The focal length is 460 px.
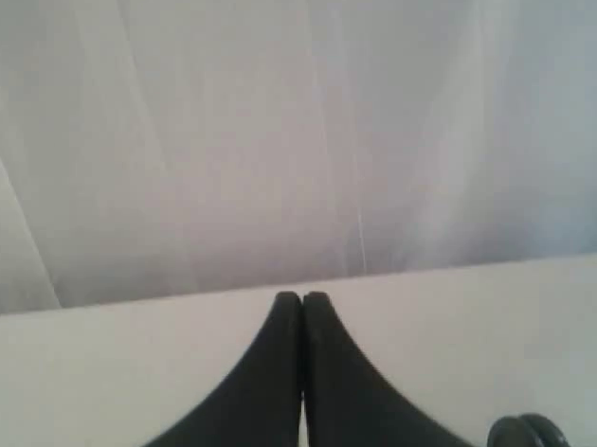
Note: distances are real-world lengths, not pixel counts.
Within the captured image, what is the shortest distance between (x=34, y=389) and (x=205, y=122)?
0.438m

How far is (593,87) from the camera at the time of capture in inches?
28.07

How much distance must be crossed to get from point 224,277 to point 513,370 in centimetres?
48.1

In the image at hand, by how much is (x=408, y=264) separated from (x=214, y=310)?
1.147 ft

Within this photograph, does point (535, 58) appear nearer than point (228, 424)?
No

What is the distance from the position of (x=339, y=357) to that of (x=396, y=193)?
0.718m

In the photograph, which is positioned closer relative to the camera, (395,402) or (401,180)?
(395,402)

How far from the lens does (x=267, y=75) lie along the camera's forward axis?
0.697 metres

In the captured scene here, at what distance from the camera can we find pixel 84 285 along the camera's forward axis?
845mm

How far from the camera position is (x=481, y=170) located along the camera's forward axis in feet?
2.528

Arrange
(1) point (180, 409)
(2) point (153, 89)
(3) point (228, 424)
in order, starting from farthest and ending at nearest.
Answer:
(2) point (153, 89), (1) point (180, 409), (3) point (228, 424)

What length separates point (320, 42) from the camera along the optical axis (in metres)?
0.676

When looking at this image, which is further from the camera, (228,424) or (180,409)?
(180,409)

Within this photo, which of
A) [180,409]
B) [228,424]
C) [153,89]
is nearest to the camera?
[228,424]

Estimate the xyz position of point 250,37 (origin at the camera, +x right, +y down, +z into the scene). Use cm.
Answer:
(-7.0, -27.2, 67.1)

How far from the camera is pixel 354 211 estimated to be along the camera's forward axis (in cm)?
79.8

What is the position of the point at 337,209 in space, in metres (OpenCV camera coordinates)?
(0.067, -0.024, 0.795)

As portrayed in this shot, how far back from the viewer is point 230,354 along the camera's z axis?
66.1 centimetres

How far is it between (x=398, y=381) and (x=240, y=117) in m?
0.441

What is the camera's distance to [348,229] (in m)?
0.812

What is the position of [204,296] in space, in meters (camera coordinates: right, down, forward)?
(-0.163, 0.127, 0.815)

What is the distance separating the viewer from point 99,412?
58.3 centimetres

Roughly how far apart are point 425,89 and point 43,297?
2.464 ft
